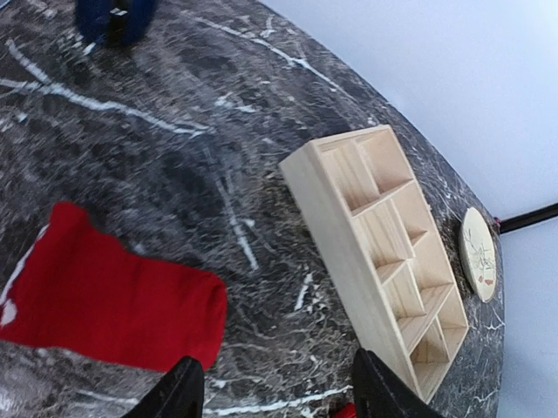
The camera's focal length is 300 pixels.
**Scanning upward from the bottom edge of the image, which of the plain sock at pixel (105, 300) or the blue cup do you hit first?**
the plain sock

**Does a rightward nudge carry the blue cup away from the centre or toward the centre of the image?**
toward the centre

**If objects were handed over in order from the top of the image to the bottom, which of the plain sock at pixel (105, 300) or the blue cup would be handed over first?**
the blue cup

